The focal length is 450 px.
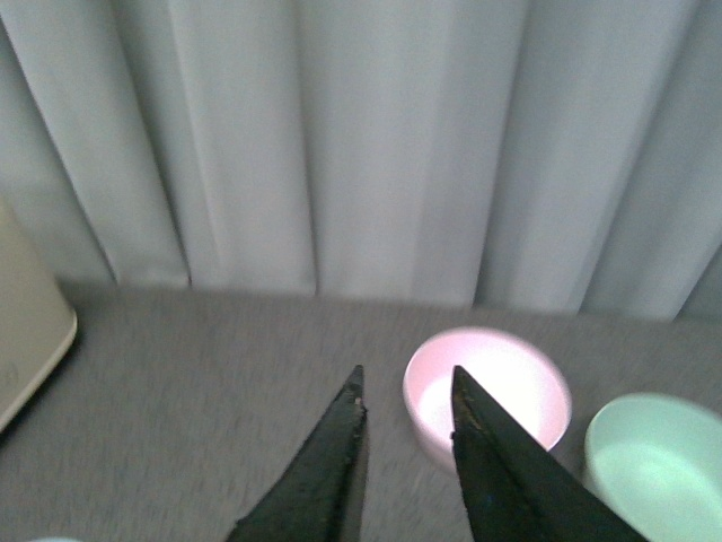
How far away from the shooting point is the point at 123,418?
1.181 ft

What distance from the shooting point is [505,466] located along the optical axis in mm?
70

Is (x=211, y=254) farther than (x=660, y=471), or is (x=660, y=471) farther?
(x=211, y=254)

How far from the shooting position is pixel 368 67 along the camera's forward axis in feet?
1.126

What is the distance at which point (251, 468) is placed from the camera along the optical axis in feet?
1.073

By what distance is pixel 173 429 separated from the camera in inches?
13.85

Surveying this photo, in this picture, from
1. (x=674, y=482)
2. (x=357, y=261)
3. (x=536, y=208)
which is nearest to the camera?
(x=674, y=482)

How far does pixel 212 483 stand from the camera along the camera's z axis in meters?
0.317

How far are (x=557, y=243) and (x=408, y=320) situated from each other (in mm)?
162

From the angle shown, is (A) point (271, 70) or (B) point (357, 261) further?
(B) point (357, 261)

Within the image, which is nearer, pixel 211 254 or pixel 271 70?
pixel 271 70

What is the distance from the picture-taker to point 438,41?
31.5 centimetres

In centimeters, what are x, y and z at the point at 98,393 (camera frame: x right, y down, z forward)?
(-22.3, 9.9, 37.9)

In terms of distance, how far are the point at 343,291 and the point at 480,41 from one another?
0.908ft

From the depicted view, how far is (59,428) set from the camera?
0.353 meters

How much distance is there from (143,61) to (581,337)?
0.460m

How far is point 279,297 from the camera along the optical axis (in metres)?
0.476

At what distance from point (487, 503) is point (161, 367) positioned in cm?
38.2

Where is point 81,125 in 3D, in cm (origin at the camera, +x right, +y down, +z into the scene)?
(-22.8, -12.2, 36.2)

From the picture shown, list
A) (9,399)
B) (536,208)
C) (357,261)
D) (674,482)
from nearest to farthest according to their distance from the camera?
1. (674,482)
2. (9,399)
3. (536,208)
4. (357,261)

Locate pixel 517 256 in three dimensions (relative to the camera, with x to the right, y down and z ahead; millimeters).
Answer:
(160, -20, 461)

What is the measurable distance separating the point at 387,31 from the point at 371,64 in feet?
0.089

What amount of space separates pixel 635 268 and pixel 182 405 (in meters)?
0.461
